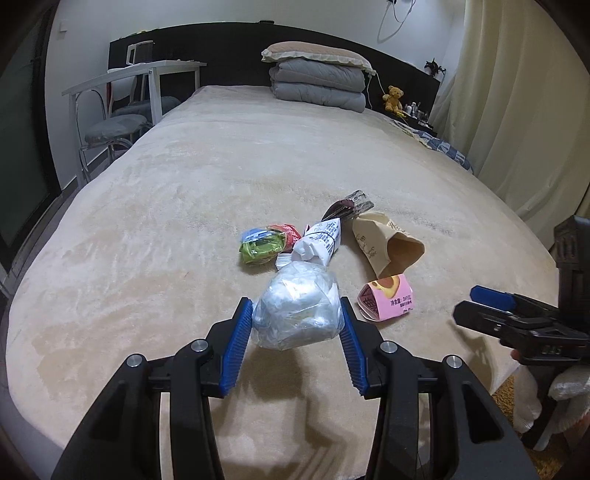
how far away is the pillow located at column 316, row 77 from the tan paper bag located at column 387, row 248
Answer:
about 52.9 inches
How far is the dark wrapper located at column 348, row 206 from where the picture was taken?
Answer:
about 10.1 inches
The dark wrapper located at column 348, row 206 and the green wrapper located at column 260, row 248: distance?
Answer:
about 4.4 inches
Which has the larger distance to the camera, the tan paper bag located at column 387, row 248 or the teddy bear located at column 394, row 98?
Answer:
the teddy bear
